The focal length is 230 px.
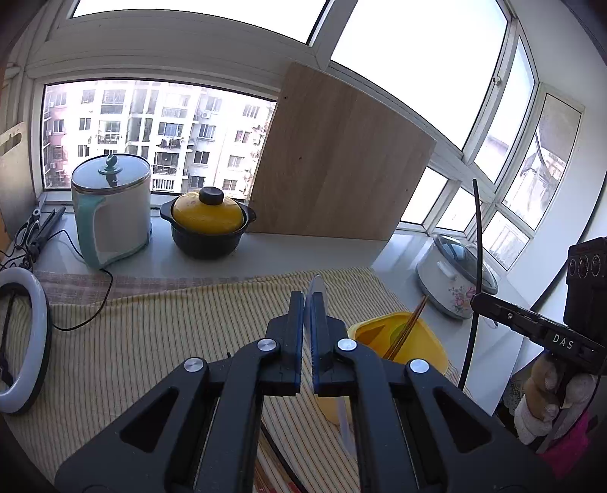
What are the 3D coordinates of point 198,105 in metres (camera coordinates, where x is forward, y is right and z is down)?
(0.422, -0.238, -0.304)

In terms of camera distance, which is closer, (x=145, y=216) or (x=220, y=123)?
(x=145, y=216)

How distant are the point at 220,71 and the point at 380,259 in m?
0.654

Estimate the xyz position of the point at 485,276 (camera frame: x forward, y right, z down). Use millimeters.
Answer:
(518, 515, 101)

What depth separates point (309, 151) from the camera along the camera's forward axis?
0.503 metres

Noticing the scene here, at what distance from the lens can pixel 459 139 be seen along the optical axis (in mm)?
838

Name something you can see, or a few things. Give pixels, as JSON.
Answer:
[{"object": "pale spoon", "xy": [318, 288]}]

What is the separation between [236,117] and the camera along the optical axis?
1.580ft

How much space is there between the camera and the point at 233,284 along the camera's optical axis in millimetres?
397

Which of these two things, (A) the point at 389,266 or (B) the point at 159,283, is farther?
(A) the point at 389,266

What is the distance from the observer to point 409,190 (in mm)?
726

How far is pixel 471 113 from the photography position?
2.508 ft

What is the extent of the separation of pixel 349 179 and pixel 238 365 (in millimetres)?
582

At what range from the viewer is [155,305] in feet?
0.991

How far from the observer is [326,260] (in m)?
0.583

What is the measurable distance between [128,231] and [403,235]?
3.149 feet

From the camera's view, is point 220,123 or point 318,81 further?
point 220,123

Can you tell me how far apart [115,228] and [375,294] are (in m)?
0.551
